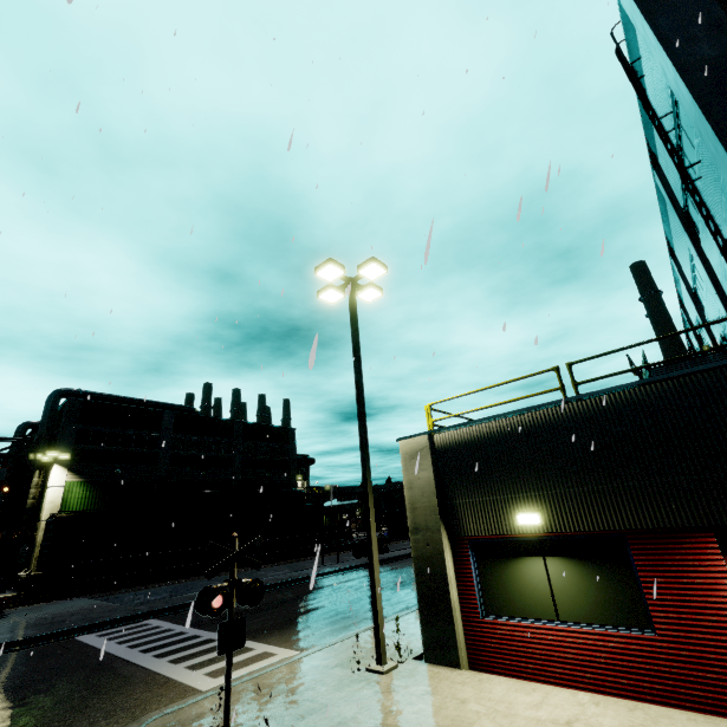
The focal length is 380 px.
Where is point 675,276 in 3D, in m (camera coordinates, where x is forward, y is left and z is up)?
(22.49, -18.79, 5.24)

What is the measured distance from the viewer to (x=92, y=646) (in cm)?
1323

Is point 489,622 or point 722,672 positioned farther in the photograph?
point 489,622

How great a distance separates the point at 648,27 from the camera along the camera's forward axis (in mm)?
8333

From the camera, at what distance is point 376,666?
8.14 meters

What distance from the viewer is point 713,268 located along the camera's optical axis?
503 inches

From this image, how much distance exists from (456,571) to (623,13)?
14.9 metres

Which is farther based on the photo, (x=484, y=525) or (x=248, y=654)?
(x=248, y=654)

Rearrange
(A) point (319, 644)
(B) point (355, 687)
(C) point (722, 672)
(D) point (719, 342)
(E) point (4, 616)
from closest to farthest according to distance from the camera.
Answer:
(C) point (722, 672) → (B) point (355, 687) → (A) point (319, 644) → (D) point (719, 342) → (E) point (4, 616)

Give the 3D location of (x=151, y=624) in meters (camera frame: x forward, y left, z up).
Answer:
(15.59, 8.64, -10.71)

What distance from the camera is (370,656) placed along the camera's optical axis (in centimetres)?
894

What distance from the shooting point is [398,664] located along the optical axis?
8297 millimetres

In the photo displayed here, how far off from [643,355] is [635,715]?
41.1 feet

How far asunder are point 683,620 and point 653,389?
370 centimetres

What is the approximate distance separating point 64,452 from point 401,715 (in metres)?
36.4

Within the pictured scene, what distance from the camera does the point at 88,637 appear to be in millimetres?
14442

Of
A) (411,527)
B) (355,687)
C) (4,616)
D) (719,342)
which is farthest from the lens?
(4,616)

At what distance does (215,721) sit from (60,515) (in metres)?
27.9

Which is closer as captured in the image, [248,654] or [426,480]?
[426,480]

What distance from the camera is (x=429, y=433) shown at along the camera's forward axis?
947 centimetres

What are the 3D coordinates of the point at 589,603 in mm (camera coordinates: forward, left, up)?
(6844, -4136, -4385)

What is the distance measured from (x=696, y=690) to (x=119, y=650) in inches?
599

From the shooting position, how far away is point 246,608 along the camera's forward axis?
56.0 feet
